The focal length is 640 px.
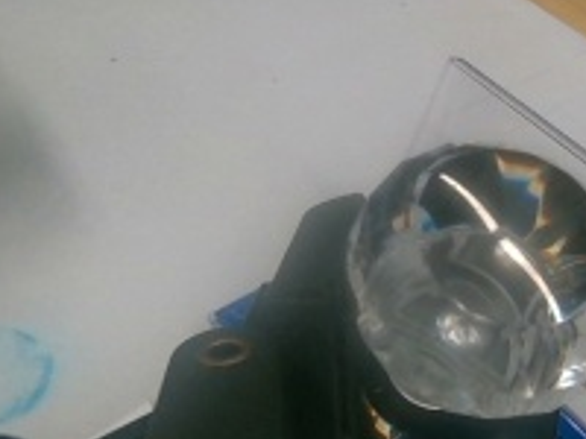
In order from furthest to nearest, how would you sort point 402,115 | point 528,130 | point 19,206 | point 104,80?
point 104,80 → point 402,115 → point 19,206 → point 528,130

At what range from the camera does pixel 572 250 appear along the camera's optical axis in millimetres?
83

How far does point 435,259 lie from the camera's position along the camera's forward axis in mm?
86

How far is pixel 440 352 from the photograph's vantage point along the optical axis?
0.269 ft

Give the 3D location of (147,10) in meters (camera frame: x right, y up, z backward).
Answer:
(-0.090, 0.135, -0.438)

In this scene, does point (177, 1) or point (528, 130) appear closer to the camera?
point (528, 130)

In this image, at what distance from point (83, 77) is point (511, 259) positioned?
0.352 meters

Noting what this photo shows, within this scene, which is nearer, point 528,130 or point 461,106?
point 528,130

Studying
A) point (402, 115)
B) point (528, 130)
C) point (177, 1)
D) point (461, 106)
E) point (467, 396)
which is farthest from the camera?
point (177, 1)

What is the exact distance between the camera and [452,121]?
244 millimetres

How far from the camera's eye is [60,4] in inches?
17.50

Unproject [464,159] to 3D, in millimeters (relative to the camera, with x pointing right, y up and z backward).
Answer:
(26, 9, -92)

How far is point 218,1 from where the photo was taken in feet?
1.454

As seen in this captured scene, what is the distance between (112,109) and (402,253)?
312 mm

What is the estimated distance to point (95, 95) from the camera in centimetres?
38.2

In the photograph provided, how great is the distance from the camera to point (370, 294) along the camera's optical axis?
86 mm

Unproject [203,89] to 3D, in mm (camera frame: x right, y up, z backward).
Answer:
(-48, 74, -381)

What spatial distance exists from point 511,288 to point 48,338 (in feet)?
0.773

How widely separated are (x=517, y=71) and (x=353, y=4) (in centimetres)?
12.4

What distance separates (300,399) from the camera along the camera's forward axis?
82 millimetres

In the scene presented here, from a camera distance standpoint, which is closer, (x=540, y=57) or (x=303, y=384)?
(x=303, y=384)

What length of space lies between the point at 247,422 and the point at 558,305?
43mm

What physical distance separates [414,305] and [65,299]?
23.4cm
